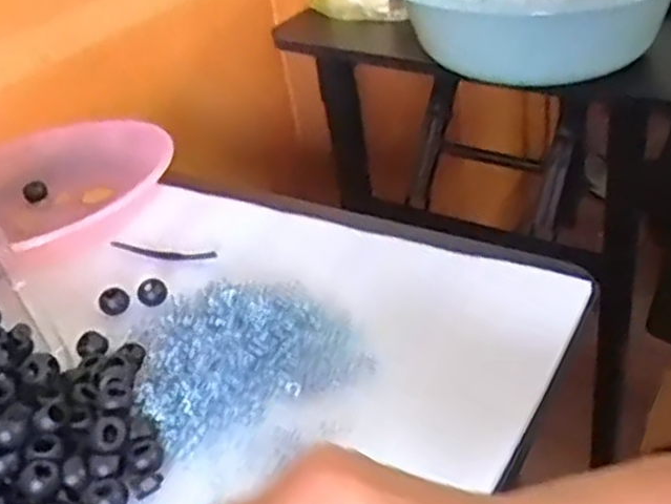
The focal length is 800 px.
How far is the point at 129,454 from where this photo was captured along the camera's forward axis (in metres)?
0.41

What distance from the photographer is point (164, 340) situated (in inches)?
18.93

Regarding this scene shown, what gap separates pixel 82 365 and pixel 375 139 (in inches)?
36.79

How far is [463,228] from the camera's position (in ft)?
3.19

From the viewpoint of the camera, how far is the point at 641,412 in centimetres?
127.1

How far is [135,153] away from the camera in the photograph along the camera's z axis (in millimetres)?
650

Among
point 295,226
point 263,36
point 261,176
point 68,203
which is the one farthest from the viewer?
point 261,176

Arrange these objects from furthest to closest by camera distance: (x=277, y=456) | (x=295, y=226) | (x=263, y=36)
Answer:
1. (x=263, y=36)
2. (x=295, y=226)
3. (x=277, y=456)

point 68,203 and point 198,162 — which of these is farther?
point 198,162

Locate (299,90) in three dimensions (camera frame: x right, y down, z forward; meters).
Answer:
(-0.040, -0.186, 0.932)

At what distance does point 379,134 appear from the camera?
1.34 m

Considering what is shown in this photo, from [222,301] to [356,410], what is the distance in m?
0.11

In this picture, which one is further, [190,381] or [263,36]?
[263,36]

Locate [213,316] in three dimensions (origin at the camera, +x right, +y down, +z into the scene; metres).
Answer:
(-0.069, 0.037, 0.479)

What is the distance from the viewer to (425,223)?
98.4cm

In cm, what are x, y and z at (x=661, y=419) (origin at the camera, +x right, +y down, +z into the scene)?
(33.0, 17.1, 78.9)

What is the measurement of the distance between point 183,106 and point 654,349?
80.5 cm

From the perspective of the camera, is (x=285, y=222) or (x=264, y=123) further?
(x=264, y=123)

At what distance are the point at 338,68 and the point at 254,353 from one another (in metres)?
0.51

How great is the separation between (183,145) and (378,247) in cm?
46.8

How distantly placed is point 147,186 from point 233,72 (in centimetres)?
29.8

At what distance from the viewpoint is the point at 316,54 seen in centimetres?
88.7

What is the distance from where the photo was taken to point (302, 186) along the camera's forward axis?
1.01 metres
